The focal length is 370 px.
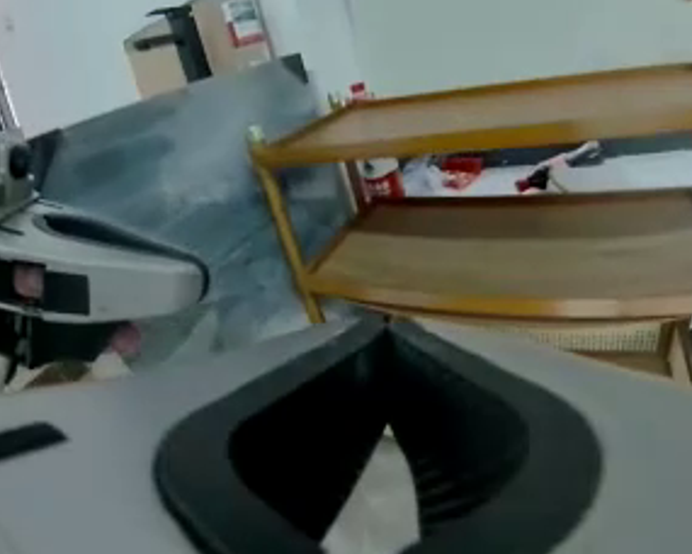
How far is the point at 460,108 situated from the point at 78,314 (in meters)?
0.495

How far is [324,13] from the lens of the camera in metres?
0.639

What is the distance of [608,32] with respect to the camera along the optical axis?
1.608ft

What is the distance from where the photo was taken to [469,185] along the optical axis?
0.853m

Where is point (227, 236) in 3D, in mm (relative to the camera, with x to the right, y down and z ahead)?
(-177, -53, 546)

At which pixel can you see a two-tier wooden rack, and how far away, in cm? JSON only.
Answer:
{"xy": [554, 210], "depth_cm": 58.7}

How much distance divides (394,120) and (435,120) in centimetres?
8.4

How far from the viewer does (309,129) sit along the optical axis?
58.4 cm

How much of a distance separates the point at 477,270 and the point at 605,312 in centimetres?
19.7

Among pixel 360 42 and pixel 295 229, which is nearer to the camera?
pixel 295 229

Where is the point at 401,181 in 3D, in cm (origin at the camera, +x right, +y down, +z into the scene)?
(13.9, -23.4, 88.9)

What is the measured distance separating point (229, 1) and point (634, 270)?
78.6 cm

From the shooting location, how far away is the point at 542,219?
0.580 metres

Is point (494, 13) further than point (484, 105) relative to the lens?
Yes

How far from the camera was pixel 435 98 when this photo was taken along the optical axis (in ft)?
1.935

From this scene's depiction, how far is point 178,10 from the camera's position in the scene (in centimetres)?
61.1

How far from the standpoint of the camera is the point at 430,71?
70.7 cm

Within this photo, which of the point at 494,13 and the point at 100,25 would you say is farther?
the point at 100,25
